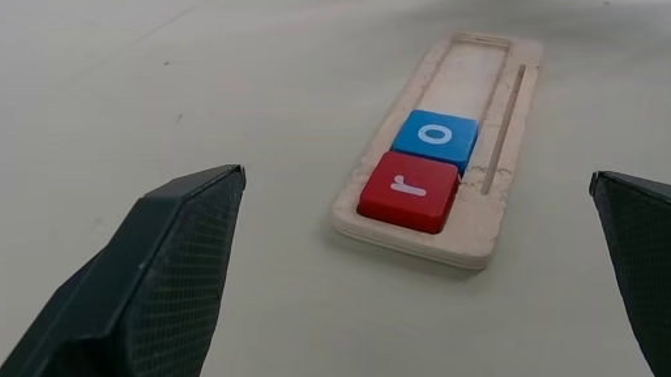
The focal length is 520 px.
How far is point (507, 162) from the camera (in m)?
0.22
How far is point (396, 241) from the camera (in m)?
0.18
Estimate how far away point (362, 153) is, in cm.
23.6
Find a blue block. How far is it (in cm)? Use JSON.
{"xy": [430, 135], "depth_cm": 21.8}
